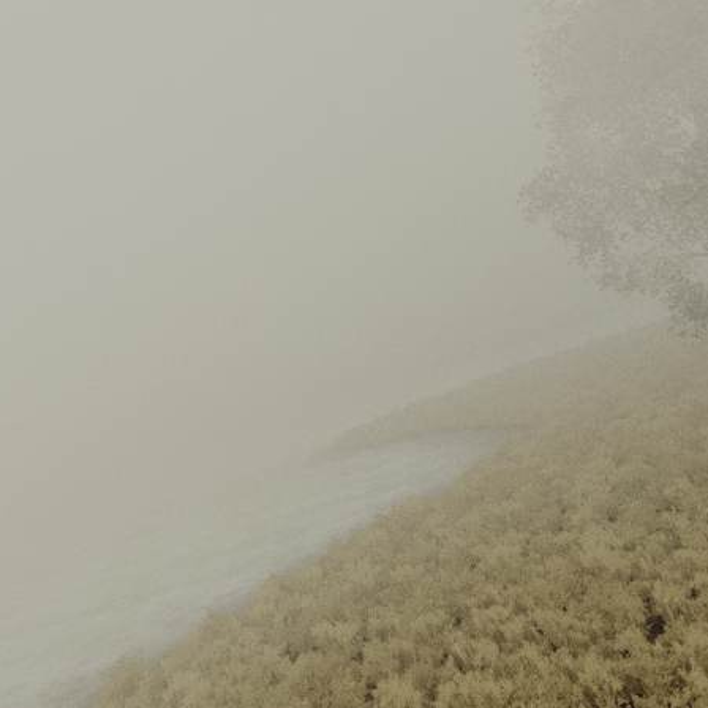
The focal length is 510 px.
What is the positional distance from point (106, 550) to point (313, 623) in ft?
64.0

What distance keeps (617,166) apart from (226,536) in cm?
2450

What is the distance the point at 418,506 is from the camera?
14.2 metres

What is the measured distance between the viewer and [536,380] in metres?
30.1

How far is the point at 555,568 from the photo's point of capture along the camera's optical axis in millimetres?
9234

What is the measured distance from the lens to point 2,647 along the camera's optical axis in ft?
51.9

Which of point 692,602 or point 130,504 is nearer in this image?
point 692,602

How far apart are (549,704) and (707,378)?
15.3 meters

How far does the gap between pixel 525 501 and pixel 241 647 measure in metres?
6.52

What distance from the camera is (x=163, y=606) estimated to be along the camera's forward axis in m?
14.8

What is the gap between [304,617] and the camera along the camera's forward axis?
9835 mm

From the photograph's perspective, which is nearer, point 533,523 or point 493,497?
point 533,523

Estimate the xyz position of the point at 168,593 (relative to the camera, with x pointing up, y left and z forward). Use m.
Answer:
(-7.19, 5.72, 15.74)

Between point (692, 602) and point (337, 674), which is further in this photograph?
point (337, 674)

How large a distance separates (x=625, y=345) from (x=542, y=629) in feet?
92.2

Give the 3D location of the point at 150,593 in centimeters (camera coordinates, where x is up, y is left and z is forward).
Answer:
(-747, 649, 1632)

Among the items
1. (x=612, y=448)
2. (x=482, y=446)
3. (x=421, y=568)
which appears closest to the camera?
(x=421, y=568)

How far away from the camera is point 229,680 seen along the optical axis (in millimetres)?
8838

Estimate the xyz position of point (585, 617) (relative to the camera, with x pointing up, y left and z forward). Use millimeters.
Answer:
(-3696, -3245, 7939)

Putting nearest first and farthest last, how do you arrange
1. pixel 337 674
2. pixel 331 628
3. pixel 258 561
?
pixel 337 674
pixel 331 628
pixel 258 561

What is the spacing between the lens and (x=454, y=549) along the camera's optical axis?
36.1 ft

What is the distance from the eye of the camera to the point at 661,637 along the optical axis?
22.5ft
